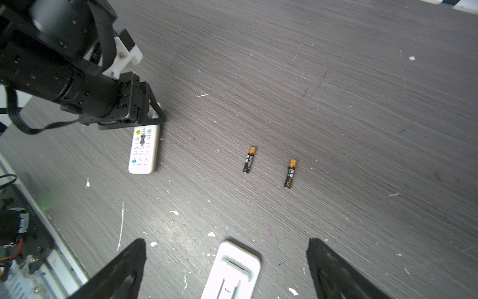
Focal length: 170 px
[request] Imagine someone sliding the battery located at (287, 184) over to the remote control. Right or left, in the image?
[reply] left
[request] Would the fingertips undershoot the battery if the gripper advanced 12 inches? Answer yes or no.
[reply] No
